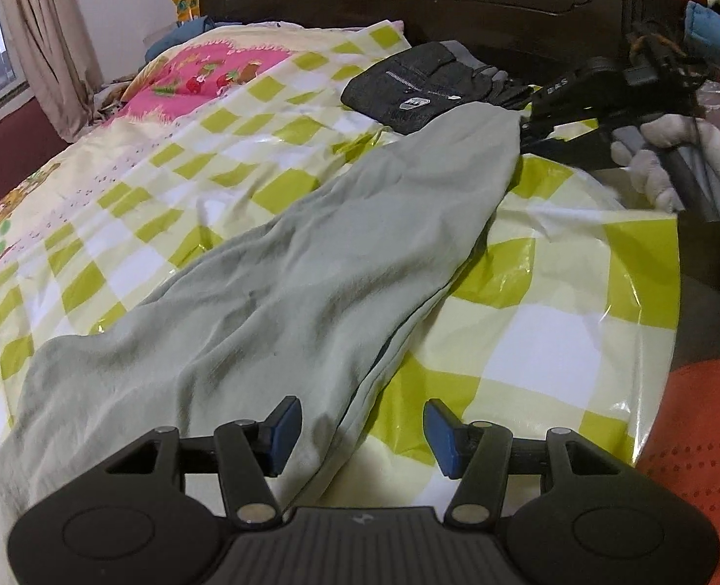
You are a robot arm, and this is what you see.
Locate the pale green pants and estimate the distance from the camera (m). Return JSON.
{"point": [271, 284], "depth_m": 0.236}

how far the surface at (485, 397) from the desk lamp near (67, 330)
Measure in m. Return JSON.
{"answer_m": null}

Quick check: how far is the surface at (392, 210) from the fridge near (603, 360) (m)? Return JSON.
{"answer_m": null}

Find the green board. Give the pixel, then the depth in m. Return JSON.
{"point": null, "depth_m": null}

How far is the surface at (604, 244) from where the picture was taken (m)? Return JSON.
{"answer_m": 0.185}

